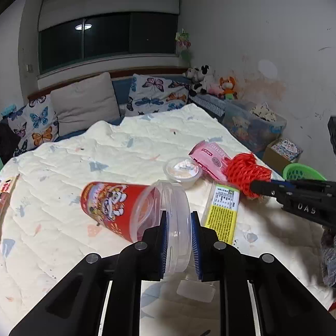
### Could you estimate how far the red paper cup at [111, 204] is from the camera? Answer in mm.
approximately 172 millimeters

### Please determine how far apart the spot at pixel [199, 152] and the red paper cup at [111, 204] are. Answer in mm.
approximately 175 millimeters

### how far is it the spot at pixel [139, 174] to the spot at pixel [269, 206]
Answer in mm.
approximately 260 millimeters

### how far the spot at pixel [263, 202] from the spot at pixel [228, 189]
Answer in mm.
approximately 112 millimeters

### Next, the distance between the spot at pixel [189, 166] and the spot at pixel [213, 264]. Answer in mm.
approximately 218 millimeters

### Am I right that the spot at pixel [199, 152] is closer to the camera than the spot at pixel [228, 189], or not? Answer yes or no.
no

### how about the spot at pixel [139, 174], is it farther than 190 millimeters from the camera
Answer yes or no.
yes

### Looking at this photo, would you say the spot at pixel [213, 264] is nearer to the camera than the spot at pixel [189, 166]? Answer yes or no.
yes

